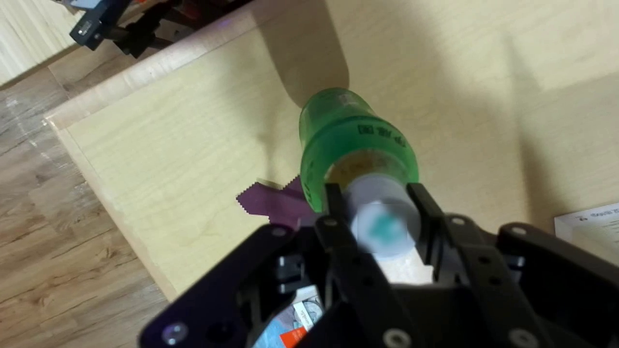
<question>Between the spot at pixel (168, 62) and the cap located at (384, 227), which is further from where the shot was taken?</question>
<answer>The spot at pixel (168, 62), by depth.</answer>
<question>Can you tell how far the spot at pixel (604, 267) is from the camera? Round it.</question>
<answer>It's about 10 centimeters away.</answer>
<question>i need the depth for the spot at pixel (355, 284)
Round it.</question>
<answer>About 9 centimeters.</answer>
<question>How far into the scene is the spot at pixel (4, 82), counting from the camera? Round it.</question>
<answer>Estimated at 42 centimeters.</answer>
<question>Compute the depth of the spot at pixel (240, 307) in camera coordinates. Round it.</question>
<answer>9 centimeters or so.</answer>
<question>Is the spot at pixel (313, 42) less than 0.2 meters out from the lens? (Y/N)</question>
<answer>N.</answer>
